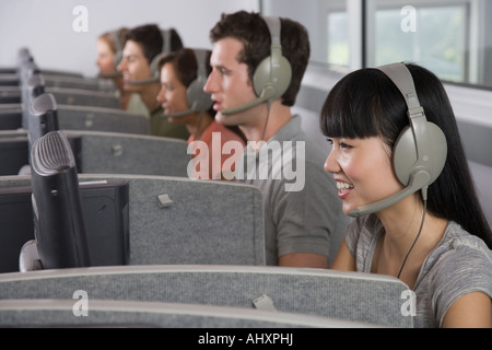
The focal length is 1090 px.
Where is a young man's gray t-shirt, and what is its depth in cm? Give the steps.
Pixel: (297, 196)
Edges: (280, 129), (312, 253)
Span in pixels = √((312 − 280)² + (253 − 129)²) = 128 px
Actual span ≈ 28.7 cm
Depth = focal length × actual span ÷ span in pixels = 1090 × 28.7 ÷ 128 = 244.4 cm
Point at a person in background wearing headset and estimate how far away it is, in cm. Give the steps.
Pixel: (270, 123)
Edges: (239, 11), (316, 267)
Span in pixels = √((316 − 239)² + (267 − 11)²) = 267 px
Actual span ≈ 65.9 cm
Depth = focal length × actual span ÷ span in pixels = 1090 × 65.9 ÷ 267 = 269.0 cm
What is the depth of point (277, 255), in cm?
246.8
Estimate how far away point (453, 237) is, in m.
1.939
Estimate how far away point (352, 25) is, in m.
3.439
